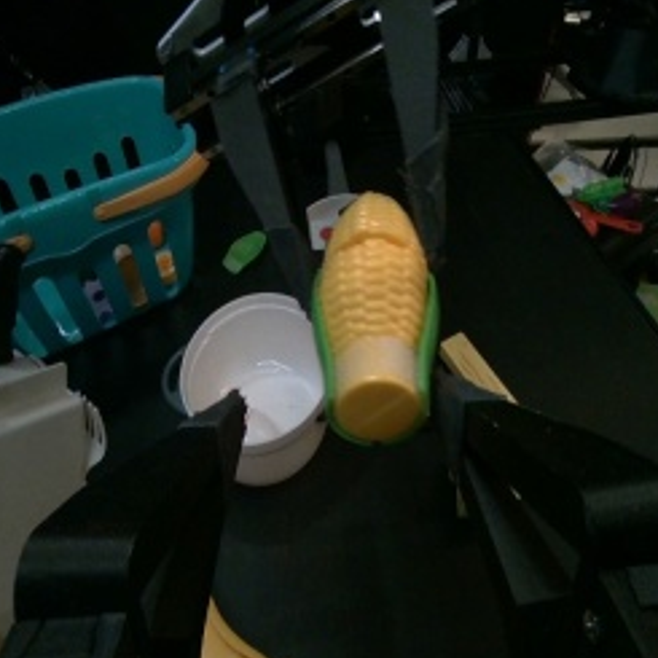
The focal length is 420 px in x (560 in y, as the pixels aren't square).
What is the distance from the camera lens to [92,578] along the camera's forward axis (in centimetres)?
6.9

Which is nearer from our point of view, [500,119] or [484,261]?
[484,261]

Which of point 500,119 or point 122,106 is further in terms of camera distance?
point 500,119

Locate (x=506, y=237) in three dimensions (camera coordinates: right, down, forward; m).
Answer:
(0.203, -0.079, 0.483)

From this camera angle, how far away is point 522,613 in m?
0.099

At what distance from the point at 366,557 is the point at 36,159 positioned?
0.431 m

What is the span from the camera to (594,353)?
1.266 feet

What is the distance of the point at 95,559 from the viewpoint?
69 mm

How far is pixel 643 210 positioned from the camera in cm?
85.9

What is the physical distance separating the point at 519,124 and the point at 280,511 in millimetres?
571

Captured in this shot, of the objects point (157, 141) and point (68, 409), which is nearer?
point (68, 409)

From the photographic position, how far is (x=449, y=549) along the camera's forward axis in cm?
29.3

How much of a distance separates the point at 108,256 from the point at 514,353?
366 millimetres

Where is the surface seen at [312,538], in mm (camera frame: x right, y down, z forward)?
(-12, 113, 301)

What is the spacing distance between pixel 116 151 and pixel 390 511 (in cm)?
40.5

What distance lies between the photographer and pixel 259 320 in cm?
36.5

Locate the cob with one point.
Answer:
(374,310)

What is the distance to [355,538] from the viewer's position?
0.982 feet
